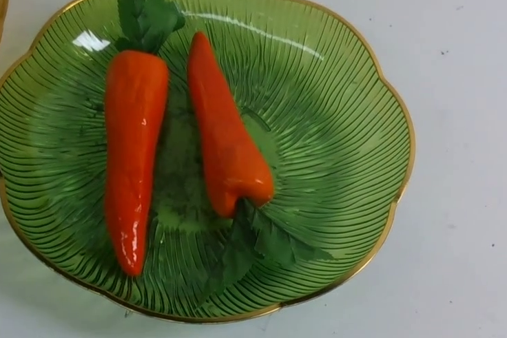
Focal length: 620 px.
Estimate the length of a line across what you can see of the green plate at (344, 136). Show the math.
Actual size: about 24.5 cm
Opposite edges: (7, 72), (392, 222)
Apparent size = sqrt((392 - 7)^2 + (222 - 72)^2) = 413 px
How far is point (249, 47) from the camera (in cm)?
43.2
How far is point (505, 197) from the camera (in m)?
0.41
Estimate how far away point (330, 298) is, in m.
0.37
